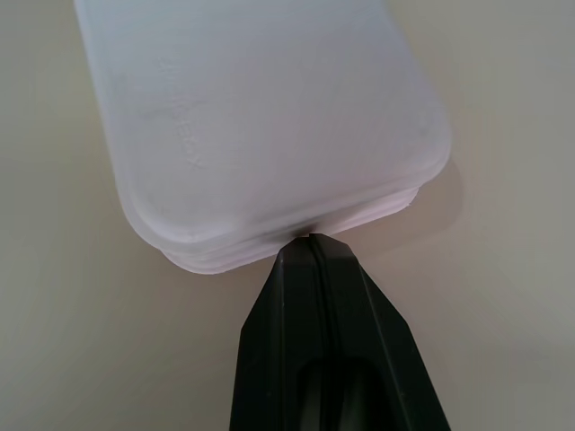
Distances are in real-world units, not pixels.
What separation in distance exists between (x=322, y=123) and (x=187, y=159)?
34mm

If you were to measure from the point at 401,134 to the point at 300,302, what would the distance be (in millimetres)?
51

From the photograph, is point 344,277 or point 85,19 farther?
point 85,19

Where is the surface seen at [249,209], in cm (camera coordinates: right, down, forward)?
(-0.8, -0.1, 8.0)

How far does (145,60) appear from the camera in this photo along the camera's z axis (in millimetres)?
90

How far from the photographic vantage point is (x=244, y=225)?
7.9 cm

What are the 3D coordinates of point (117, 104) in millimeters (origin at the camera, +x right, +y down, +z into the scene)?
(-41, -27, 86)

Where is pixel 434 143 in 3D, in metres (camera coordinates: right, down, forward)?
(0.039, -0.018, 0.089)

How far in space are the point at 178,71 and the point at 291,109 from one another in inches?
1.23

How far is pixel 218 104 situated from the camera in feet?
0.29

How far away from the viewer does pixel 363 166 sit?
3.31 inches

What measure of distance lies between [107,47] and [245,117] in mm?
44

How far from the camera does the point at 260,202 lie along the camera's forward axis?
0.08m

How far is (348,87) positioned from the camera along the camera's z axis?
0.09m

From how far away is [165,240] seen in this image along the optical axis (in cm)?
7.6

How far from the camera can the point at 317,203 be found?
0.268 ft

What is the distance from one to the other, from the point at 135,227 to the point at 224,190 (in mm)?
22

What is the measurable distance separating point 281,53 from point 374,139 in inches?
1.36

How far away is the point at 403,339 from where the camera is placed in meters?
0.06
